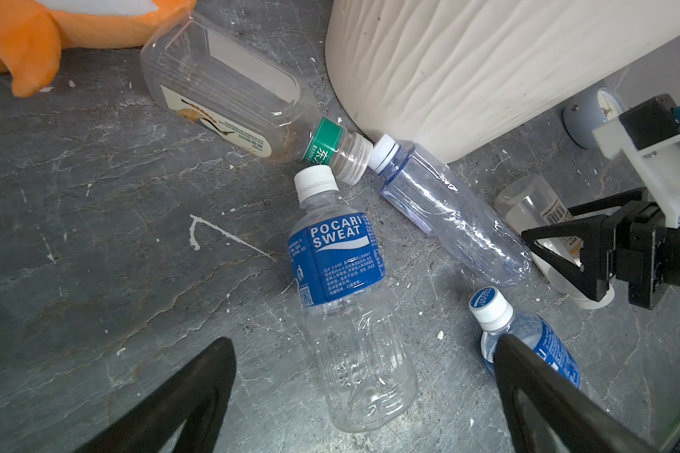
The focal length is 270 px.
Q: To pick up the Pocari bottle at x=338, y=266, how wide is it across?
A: 0.056 m
